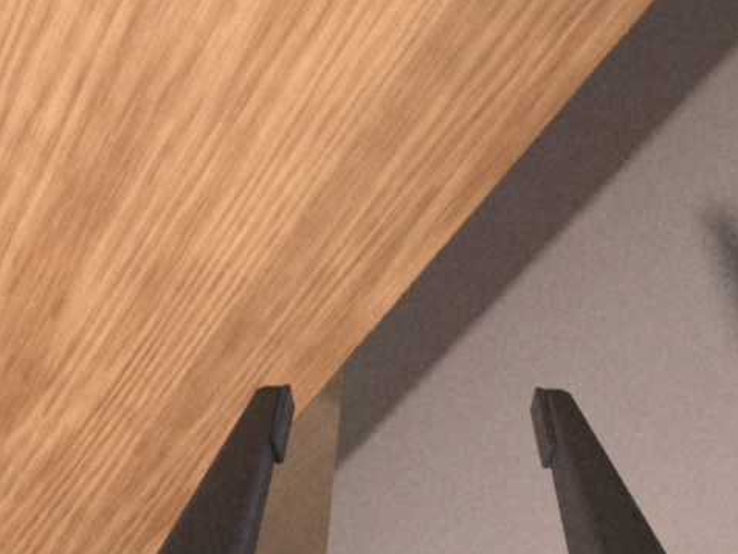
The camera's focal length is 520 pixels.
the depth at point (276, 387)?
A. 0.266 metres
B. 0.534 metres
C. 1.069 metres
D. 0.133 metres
D
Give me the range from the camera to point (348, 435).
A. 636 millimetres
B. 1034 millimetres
B
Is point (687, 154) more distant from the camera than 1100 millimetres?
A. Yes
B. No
B
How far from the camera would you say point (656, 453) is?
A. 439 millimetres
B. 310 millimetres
A
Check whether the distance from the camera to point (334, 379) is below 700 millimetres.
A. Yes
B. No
B
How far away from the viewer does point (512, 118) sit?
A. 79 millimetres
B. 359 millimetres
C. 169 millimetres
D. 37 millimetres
B
